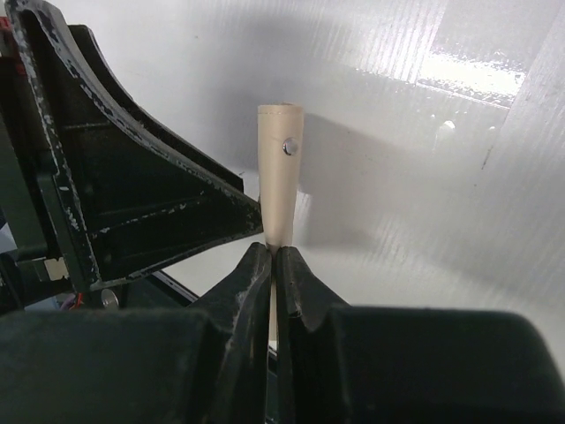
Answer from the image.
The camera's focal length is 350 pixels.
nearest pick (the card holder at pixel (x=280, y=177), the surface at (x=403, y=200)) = The card holder at pixel (x=280, y=177)
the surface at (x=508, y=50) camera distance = 0.166 metres
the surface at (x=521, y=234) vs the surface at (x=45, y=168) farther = The surface at (x=521, y=234)
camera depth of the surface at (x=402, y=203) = 0.205 metres
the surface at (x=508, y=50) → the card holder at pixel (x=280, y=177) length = 0.133 metres
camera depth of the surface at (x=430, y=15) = 0.179 metres
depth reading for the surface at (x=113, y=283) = 0.141 metres
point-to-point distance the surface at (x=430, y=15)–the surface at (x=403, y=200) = 0.100 metres
